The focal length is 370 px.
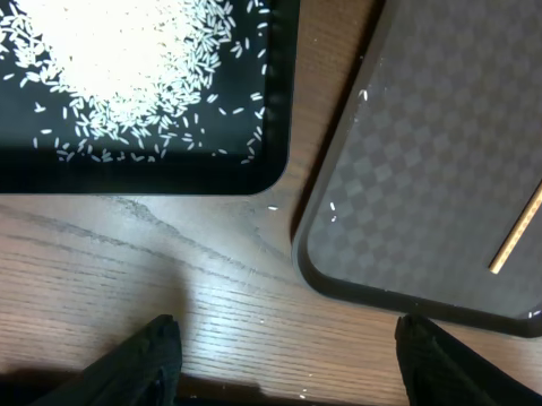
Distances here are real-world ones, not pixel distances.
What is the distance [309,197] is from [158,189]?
106 millimetres

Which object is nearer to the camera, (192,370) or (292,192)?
(292,192)

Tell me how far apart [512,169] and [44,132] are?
33.5cm

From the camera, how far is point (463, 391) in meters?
0.062

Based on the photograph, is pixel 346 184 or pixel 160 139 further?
pixel 346 184

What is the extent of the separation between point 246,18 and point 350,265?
0.629 ft

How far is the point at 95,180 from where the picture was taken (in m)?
0.227

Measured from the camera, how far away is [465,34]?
24.6 centimetres

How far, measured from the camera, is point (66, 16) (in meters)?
0.206

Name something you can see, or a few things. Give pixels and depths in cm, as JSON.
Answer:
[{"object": "black tray", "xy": [148, 174], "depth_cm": 23.7}]

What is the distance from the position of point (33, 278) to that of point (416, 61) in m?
0.301

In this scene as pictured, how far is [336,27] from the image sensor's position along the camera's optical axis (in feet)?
0.765

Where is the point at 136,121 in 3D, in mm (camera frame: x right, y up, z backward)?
(-83, 50, -230)

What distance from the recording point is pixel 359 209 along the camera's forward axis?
0.906 ft

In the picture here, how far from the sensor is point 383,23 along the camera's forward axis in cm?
23.2

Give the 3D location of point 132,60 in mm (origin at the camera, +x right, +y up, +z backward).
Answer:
(-81, 84, -219)

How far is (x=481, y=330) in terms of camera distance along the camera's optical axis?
32.7cm
